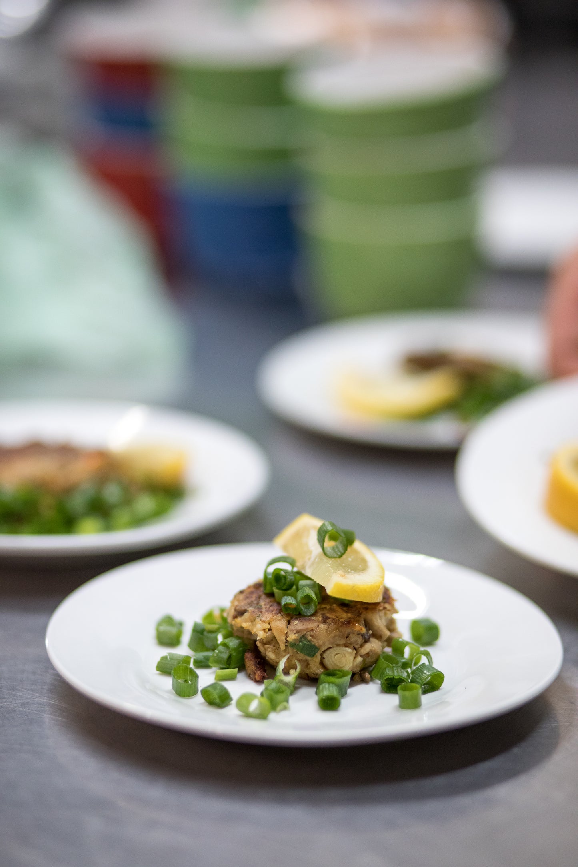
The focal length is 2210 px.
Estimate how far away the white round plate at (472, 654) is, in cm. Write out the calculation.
Edges: (45, 644), (561, 644)
Physical span: about 23.7 cm
Span in the image = 561 - 45 = 516 px
Distance = focal length * physical span / span in the image = 2210 * 23.7 / 516 = 101.5 cm
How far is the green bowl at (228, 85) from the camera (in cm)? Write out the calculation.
Edges: (170, 79), (284, 81)
Physical span: about 8.1 cm
Span in the image = sqrt((284 - 170)^2 + (81 - 79)^2) = 114 px
Distance = focal length * physical span / span in the image = 2210 * 8.1 / 114 = 157.0 cm
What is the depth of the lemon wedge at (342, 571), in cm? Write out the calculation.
Edges: (291, 523), (381, 600)
Physical span: about 5.4 cm
Span in the image = sqrt((381 - 291)^2 + (600 - 523)^2) = 118 px
Distance = focal length * physical span / span in the image = 2210 * 5.4 / 118 = 101.1 cm
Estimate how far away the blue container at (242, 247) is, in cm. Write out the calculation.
Edges: (177, 240), (296, 240)
Physical span: about 8.9 cm
Span in the image = 296 - 177 = 119 px
Distance = focal length * physical span / span in the image = 2210 * 8.9 / 119 = 165.3 cm
